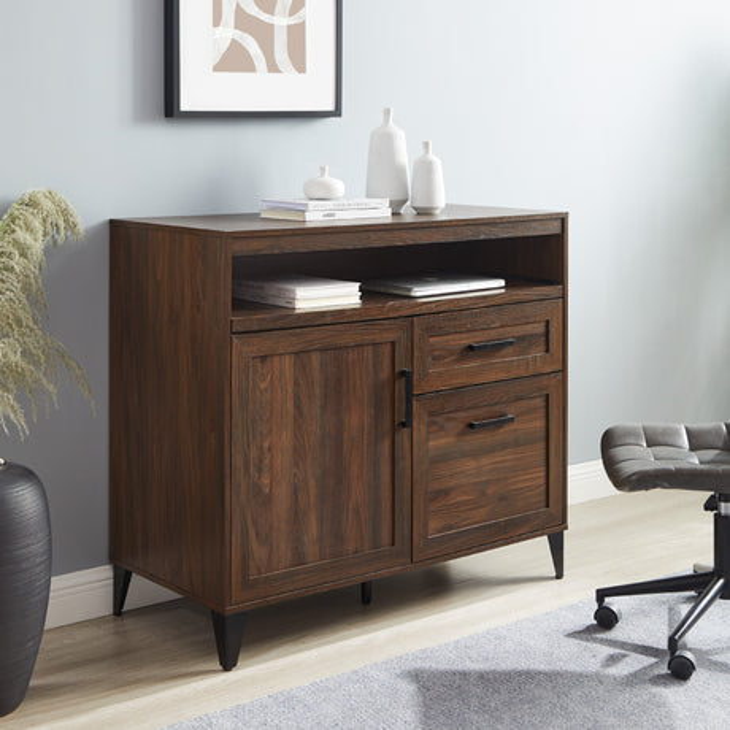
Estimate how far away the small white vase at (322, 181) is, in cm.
301.4
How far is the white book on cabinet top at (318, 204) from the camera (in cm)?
294.5
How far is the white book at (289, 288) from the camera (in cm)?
284.8
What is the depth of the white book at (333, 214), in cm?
295.1
